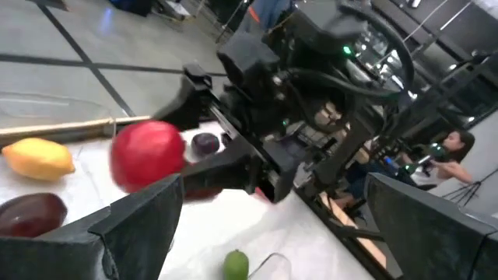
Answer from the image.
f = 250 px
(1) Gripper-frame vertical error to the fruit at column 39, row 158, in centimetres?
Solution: down: 7.4
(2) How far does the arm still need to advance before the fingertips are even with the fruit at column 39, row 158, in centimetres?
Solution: 20.0
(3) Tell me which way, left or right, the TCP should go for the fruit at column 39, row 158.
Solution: left
